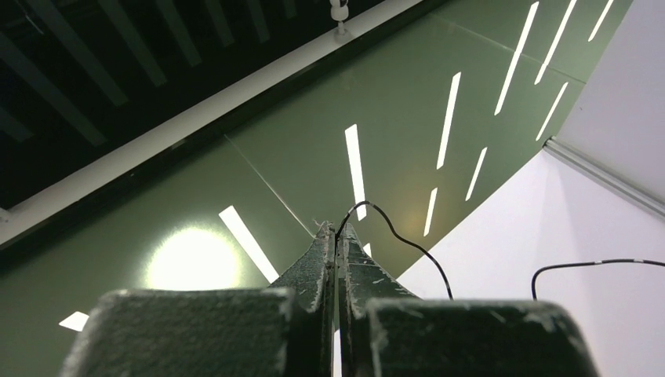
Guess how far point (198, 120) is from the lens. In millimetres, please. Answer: Its depth is about 1281 millimetres.
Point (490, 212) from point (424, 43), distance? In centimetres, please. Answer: That's roughly 96.5 centimetres.
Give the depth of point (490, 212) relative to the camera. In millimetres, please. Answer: 867 millimetres.
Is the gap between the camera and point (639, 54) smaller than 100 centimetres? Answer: yes
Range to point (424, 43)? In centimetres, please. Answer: Estimated at 151.8 centimetres.
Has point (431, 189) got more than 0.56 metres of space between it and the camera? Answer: yes
